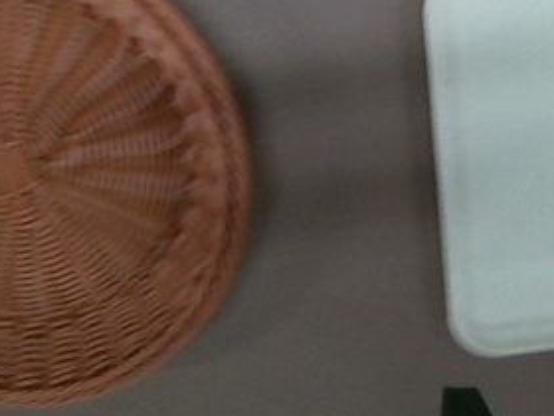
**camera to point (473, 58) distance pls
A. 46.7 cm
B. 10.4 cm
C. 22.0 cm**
A. 46.7 cm

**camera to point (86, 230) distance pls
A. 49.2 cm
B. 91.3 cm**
A. 49.2 cm

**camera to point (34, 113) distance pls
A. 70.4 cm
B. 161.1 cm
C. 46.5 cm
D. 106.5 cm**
C. 46.5 cm

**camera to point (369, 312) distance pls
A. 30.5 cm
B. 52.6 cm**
B. 52.6 cm

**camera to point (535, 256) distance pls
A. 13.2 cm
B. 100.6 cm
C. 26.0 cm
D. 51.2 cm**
D. 51.2 cm

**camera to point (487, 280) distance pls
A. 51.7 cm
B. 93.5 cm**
A. 51.7 cm

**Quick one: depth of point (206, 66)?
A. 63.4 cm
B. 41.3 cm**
B. 41.3 cm

